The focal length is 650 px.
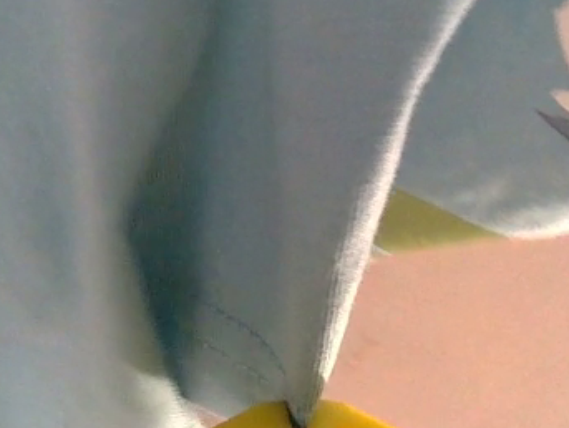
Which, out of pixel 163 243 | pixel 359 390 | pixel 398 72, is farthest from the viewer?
pixel 359 390

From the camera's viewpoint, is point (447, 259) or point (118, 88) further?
point (447, 259)

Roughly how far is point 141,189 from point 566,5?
0.074m

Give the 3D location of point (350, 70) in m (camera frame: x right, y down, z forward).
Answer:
(0.010, -0.021, 0.094)

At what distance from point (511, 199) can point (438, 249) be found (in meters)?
0.019

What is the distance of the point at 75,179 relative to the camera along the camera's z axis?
0.351 ft

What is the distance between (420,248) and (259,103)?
0.045 meters

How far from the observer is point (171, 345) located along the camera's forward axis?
0.127 metres

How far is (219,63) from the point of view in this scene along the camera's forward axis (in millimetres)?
99

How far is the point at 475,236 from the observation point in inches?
4.73

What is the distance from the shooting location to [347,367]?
14.4cm

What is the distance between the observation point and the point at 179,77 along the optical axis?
10.0 cm

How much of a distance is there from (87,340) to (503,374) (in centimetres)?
8.7

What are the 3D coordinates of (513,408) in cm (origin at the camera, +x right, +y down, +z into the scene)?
(5.2, 4.4, 14.8)

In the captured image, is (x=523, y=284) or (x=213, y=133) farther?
(x=523, y=284)

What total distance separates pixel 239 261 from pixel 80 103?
0.037 metres

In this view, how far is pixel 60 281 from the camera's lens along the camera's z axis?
11.8 centimetres

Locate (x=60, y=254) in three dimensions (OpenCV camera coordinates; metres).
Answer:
(-0.039, 0.007, 0.115)

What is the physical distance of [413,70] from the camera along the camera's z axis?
9.5 cm

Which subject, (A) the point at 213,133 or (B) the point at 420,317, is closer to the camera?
(A) the point at 213,133

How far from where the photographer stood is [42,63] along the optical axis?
0.099 meters

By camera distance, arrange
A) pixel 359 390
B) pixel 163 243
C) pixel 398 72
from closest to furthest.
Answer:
pixel 398 72 → pixel 163 243 → pixel 359 390

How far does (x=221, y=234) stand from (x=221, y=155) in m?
0.015
